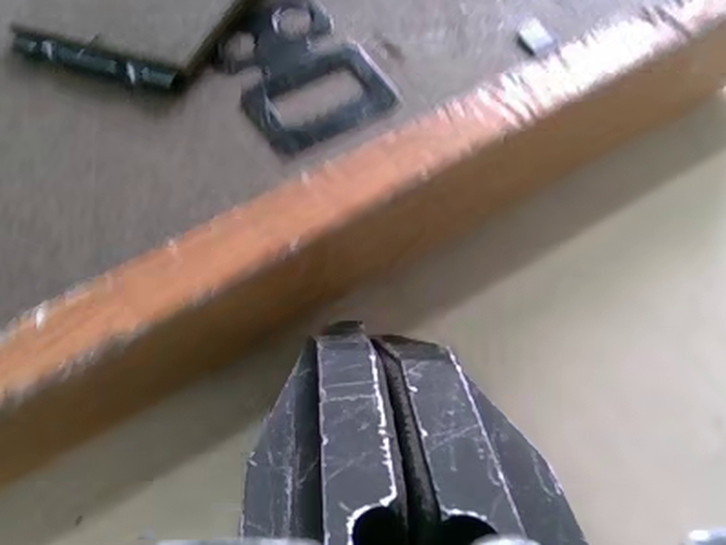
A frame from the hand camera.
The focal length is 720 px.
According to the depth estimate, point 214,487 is 4.2 in from the camera.
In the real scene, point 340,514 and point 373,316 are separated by 2.3 in, point to point.
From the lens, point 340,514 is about 2.4 in away.
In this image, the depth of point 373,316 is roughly 4.7 in.
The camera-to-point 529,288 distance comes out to 4.8 in.
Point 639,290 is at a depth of 4.8 in.
